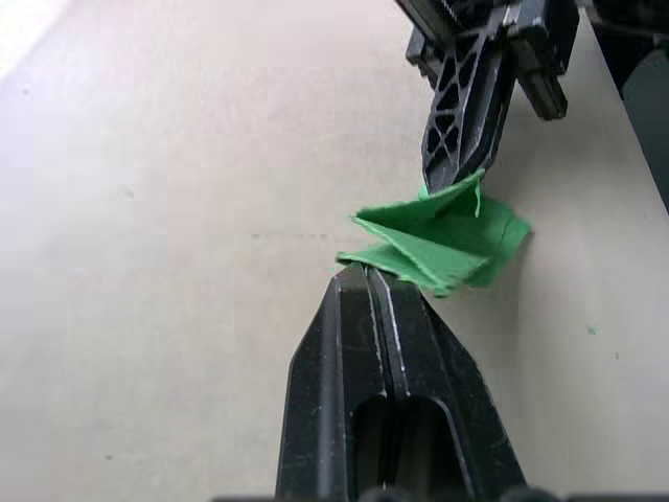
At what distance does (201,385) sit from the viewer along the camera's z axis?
0.13 metres

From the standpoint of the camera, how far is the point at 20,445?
118 millimetres

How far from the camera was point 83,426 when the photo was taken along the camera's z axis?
123 millimetres

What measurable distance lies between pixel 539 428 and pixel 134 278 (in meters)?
0.15

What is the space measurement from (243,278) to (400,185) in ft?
0.27

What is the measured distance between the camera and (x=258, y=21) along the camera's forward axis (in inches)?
9.48

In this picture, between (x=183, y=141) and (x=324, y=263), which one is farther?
(x=183, y=141)

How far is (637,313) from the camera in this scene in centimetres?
16.7

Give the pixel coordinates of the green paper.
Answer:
(439, 242)

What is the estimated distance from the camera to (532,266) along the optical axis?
0.17 m

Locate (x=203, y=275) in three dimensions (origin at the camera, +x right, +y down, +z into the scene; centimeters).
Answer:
(-4.9, 1.0, 15.4)

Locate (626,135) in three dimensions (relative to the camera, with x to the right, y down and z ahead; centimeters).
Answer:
(15.8, -6.2, 21.9)

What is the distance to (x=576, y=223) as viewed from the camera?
187 millimetres

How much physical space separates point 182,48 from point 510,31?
0.544 ft

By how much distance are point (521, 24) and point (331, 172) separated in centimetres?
9.5

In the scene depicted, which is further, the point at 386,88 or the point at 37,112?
the point at 386,88

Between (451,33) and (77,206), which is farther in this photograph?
(451,33)

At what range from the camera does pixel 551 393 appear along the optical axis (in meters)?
0.14
